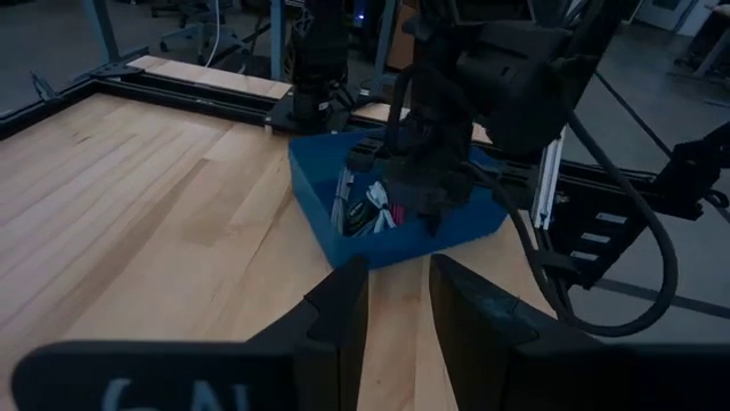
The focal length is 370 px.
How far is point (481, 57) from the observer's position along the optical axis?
0.255 meters

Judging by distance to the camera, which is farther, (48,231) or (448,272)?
(48,231)

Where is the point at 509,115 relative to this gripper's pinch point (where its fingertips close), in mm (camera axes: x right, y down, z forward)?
(82, -80, 131)

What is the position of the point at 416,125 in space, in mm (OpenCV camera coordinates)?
(43, -73, 322)

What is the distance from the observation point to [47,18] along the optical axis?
308.9cm

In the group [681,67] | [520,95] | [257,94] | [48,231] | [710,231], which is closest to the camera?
[520,95]

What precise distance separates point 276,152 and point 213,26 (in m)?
2.977

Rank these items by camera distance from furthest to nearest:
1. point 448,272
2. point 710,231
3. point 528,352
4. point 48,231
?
point 710,231 → point 48,231 → point 448,272 → point 528,352

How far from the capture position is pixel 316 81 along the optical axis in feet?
1.838

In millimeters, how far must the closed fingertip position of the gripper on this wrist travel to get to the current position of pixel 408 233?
276

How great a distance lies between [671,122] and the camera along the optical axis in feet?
10.446

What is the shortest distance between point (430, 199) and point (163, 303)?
0.262 meters

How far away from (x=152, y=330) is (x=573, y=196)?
0.589 m

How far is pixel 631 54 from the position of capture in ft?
16.219

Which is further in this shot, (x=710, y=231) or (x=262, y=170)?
(x=710, y=231)

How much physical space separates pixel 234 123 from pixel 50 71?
2.708 m

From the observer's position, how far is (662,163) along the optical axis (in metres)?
2.615

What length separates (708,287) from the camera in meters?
1.681

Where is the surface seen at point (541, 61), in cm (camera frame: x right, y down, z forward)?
(10.9, -9.3, 22.9)

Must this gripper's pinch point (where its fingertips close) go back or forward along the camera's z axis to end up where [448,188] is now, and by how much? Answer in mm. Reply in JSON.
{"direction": "forward", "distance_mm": 217}

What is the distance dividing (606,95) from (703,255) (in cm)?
228.1

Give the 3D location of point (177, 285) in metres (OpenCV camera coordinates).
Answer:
(-0.184, 0.074, 0.356)

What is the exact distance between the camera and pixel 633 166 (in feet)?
8.266

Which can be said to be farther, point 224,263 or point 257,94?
point 257,94

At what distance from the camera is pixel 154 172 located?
0.481 metres

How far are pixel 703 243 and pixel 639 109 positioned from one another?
1922 mm

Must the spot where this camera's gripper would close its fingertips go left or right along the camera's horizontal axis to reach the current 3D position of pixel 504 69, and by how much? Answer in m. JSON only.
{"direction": "right", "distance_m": 0.079}
